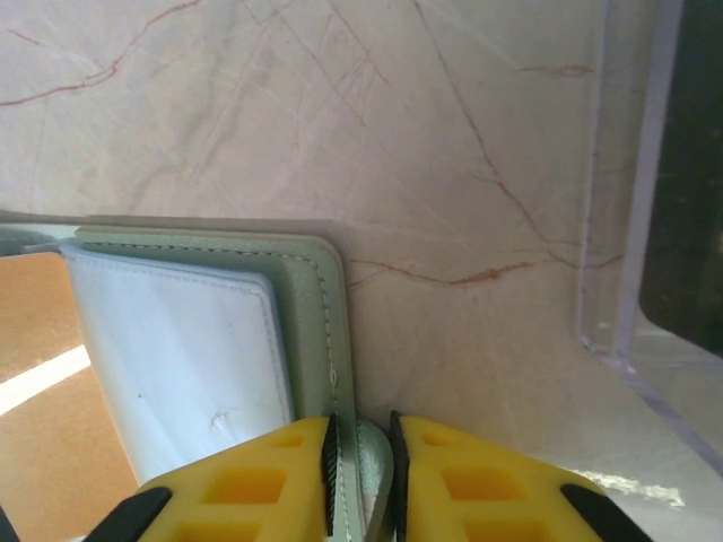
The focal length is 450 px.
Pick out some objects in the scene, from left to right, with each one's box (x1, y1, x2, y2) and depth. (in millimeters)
green leather wallet: [0, 224, 392, 541]; 81 mm
clear plastic container: [578, 0, 723, 475]; 67 mm

